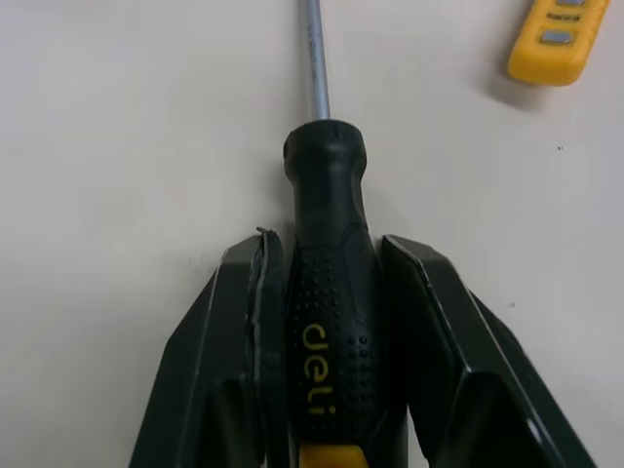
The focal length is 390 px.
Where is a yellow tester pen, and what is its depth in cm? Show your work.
Location: (560, 29)
Edges: (524, 25), (590, 50)
Span in the image = √((590 - 524)² + (50 - 25)²) = 71 px
Actual span ≈ 2.1 cm
Distance from the camera = focal length × actual span / span in the image = 390 × 2.1 / 71 = 11.5 cm
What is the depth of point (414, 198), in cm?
10.8
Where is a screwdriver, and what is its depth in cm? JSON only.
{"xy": [347, 423], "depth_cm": 6.9}
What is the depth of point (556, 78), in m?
0.113
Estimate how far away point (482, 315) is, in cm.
6.2
